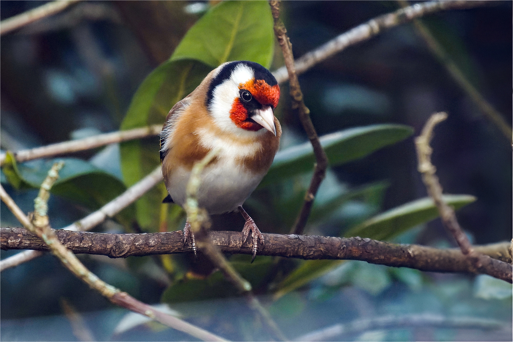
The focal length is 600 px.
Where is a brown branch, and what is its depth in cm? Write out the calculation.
Location: (273, 249)
Endpoints: (0, 235), (510, 260)
Size in pixels = √((510 - 0)² + (260 - 235)²) = 511 px
Actual size ≈ 20.6 cm
Depth = focal length × actual size / size in pixels = 600 × 20.6 / 511 = 24.2 cm
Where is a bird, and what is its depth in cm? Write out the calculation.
Location: (226, 131)
Endpoints: (195, 251), (243, 60)
Size in pixels = √((243 - 195)² + (251 - 60)²) = 197 px
Actual size ≈ 8.7 cm
Depth = focal length × actual size / size in pixels = 600 × 8.7 / 197 = 26.5 cm
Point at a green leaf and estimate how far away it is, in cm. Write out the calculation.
Location: (374, 231)
Endpoints: (274, 294), (468, 195)
Size in pixels = √((468 - 274)² + (294 - 195)²) = 218 px
Actual size ≈ 11.0 cm
Depth = focal length × actual size / size in pixels = 600 × 11.0 / 218 = 30.3 cm
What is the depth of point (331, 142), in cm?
30.4
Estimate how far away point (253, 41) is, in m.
0.287
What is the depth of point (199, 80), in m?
0.283
